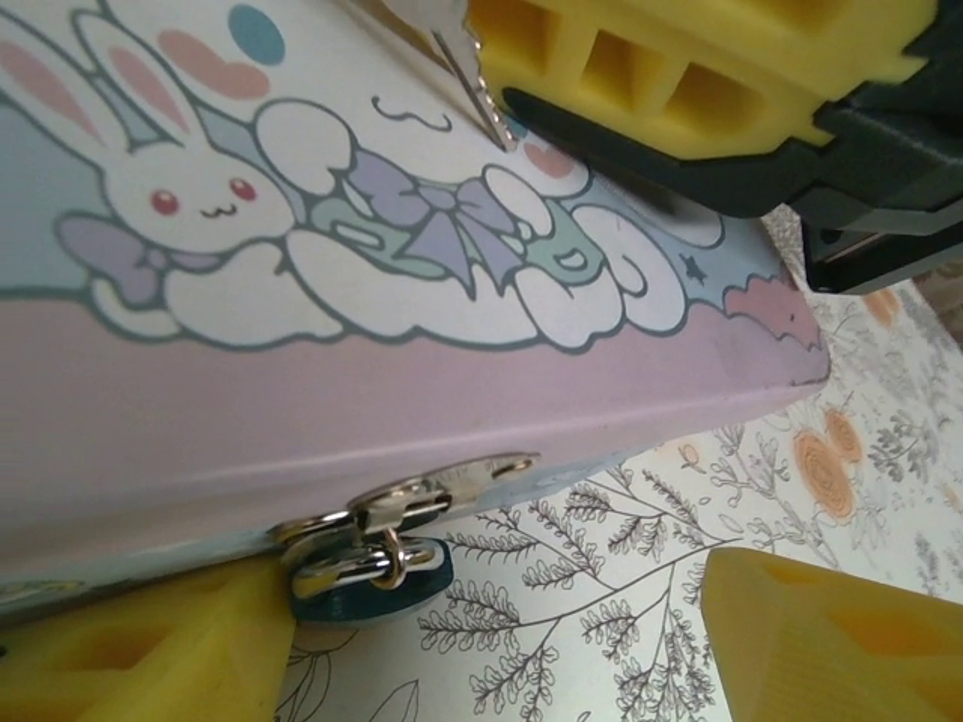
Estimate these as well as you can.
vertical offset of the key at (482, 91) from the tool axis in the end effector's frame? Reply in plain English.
In the end effector's frame, the vertical correction needed to align with the key at (482, 91) is 7.0 centimetres up.
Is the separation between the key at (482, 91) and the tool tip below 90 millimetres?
yes
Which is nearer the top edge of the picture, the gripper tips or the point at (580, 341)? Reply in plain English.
The point at (580, 341) is closer to the top edge than the gripper tips.
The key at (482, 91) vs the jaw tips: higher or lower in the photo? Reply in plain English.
The key at (482, 91) is higher in the photo.
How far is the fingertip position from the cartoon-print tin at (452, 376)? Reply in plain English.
The gap between the jaw tips and the cartoon-print tin at (452, 376) is about 5.2 centimetres.
